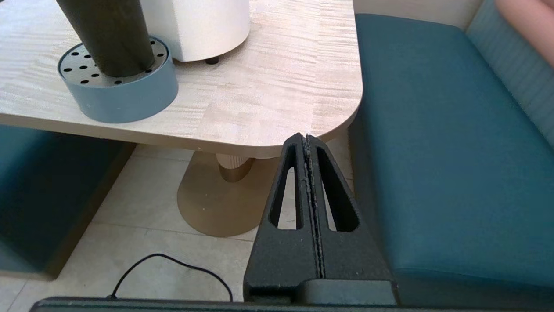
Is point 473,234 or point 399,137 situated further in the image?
point 399,137

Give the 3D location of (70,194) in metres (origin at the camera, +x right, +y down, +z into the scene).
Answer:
(-0.629, 0.119, 0.868)

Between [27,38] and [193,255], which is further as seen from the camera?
[193,255]

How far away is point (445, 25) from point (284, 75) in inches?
47.46

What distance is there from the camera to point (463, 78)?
0.979 m

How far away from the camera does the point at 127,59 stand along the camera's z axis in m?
0.305

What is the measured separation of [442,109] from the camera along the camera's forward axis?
34.08 inches

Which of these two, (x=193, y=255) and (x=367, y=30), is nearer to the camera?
(x=193, y=255)

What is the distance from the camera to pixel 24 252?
2.456 ft

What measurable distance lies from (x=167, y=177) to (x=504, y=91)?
1.260m

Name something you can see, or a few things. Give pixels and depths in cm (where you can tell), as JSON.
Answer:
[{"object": "tray", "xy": [127, 96], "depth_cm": 31.4}, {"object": "cup", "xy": [110, 37], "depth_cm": 28.3}, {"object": "black cable", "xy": [181, 263]}]

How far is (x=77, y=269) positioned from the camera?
91.1 cm

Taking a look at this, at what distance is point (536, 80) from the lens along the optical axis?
2.998ft

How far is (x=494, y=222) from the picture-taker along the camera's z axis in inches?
24.32

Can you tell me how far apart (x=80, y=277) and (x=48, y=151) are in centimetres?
41.8

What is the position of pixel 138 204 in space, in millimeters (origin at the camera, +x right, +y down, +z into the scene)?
(-511, 182, 1059)

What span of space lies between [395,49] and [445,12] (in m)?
0.417

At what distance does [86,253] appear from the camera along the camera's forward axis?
3.094ft
